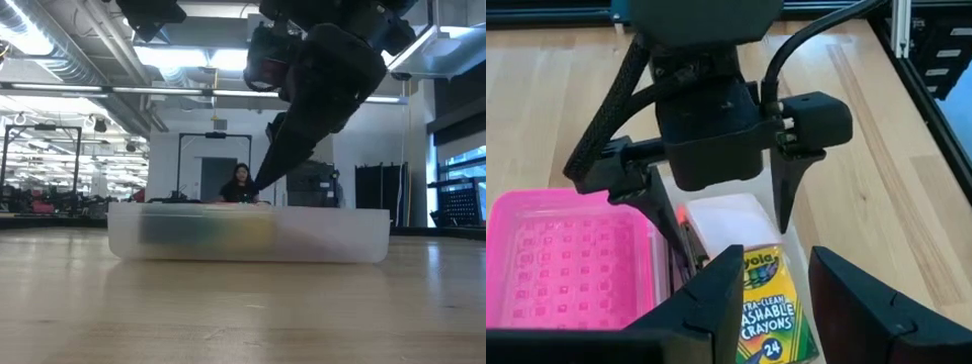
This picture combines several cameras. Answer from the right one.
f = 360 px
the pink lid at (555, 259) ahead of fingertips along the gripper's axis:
201 mm
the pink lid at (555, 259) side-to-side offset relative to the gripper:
Left: 191 mm
